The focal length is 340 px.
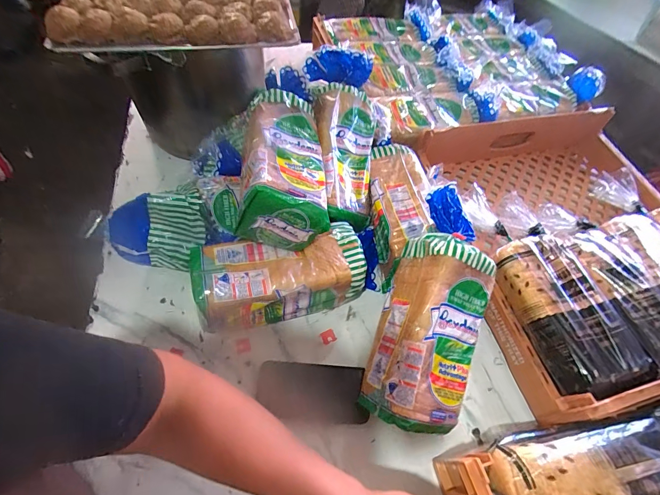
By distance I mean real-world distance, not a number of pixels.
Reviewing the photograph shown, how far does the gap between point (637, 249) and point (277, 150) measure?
0.636 metres

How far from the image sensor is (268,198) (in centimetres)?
47.3

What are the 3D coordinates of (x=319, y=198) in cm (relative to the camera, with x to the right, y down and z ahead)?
(-1.6, -7.4, 51.3)

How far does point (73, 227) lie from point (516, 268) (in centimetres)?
189.2

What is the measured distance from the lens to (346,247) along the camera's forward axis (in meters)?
0.552

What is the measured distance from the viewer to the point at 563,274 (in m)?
0.533

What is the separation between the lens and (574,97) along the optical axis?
813mm

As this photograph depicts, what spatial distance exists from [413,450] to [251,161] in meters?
0.484

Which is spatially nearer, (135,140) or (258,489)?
(258,489)

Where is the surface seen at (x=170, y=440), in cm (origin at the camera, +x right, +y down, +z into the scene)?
(-13.5, 16.3, 28.9)

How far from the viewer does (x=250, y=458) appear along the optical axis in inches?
11.55

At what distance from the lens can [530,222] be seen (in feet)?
2.221

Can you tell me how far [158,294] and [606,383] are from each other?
69.2 cm

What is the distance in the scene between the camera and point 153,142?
0.802 metres

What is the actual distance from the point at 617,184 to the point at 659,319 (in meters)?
0.391

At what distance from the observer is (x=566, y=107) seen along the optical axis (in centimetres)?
80.7

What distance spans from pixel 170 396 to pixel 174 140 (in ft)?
2.044

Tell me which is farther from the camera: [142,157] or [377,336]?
[142,157]

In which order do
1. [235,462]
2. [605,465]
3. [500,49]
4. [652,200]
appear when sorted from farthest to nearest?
[500,49]
[652,200]
[605,465]
[235,462]

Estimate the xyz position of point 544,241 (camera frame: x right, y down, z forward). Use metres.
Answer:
(0.357, -0.009, 0.567)

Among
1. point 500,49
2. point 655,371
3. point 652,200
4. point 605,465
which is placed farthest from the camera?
point 500,49

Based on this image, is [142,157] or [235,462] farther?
[142,157]

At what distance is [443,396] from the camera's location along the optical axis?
45.0cm
